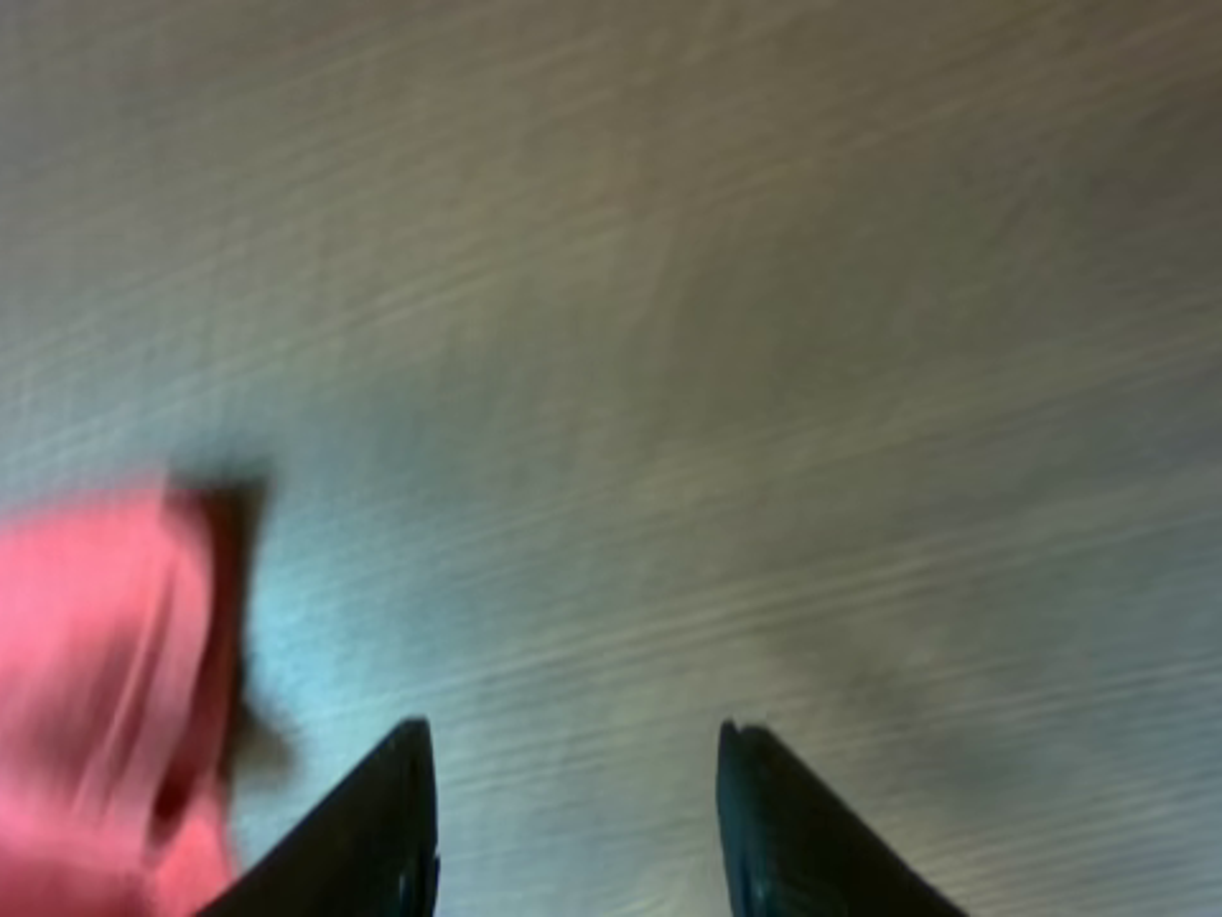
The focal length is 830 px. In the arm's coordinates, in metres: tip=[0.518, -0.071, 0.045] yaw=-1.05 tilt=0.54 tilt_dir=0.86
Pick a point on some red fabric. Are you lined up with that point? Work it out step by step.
Red fabric: pixel (11, 676)
Going straight down, the gripper lands at: (654, 676)
Gap right in the picture ≈ -0.140 m
Gap up in the picture ≈ -0.007 m
Picture right, in the arm's axes = (cos(yaw), sin(yaw)) = (cos(-1.05), sin(-1.05)) = (0.498, -0.867)
Picture up, in the arm's axes = (-sin(yaw), cos(yaw)) = (0.867, 0.498)
Move = gap right × picture right + gap up × picture up = -0.140 × (0.498, -0.867) + (-0.007) × (0.867, 0.498) = (-0.076, 0.118) m
New position = tip + move = (0.518, -0.071) + (-0.076, 0.118) = (0.442, 0.047) m
Distance to move = √((-0.076)² + 0.118²) = 0.140 m
Lined up (within 0.02 m)? 0.140 ≥ 0.02, so no
